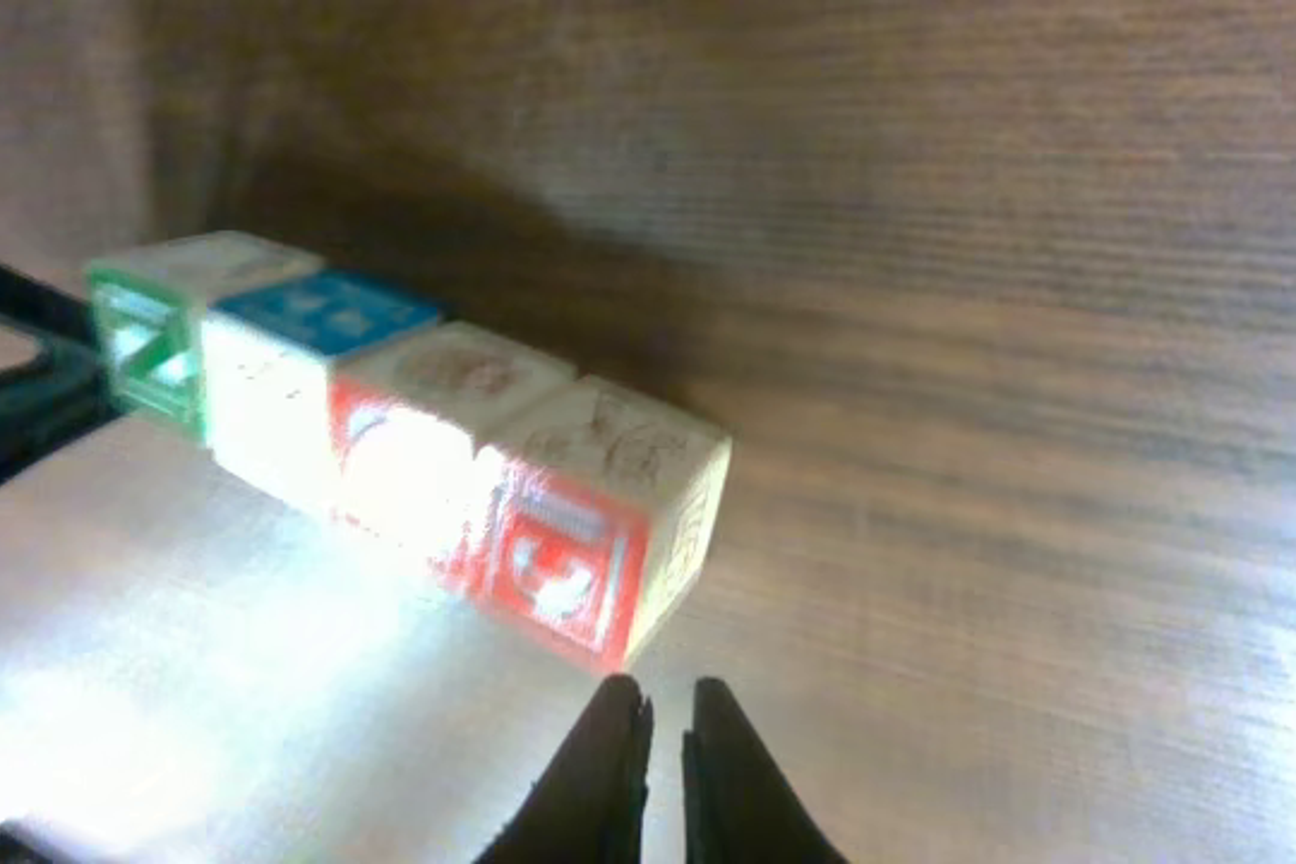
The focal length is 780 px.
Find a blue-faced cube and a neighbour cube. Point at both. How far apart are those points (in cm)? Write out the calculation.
Blue-faced cube: pixel (291, 327), depth ≈ 13.3 cm
Neighbour cube: pixel (157, 284), depth ≈ 14.0 cm
Gap in the image plane ≈ 2.9 cm
Depth gap = 14.0 - 13.3 = 0.7 cm
Total distance = √(gap in the image plane² + depth gap²) = √(2.9² + 0.7²) = 3.0 cm
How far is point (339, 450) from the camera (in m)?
0.129
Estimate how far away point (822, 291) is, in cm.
11.4
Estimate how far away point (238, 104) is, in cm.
15.4
